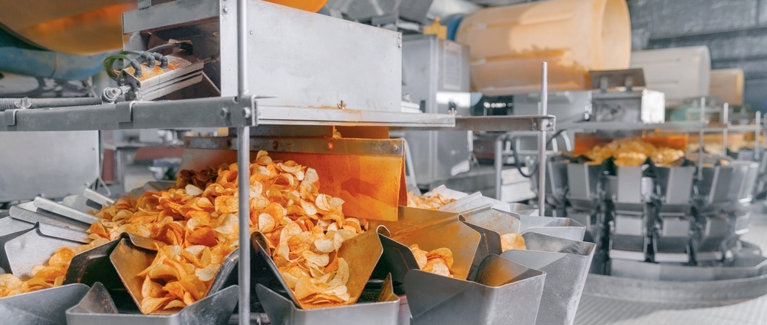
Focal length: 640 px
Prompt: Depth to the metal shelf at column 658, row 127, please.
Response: The depth is 4.37 meters.

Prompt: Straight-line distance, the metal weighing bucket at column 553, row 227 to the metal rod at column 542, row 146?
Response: Just about 0.42 meters.

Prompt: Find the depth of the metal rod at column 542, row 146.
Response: The camera is 2.55 meters from the metal rod at column 542, row 146.

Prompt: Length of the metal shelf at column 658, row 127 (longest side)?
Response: around 1.35 meters

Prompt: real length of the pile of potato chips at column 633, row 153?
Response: Estimated 0.69 meters.

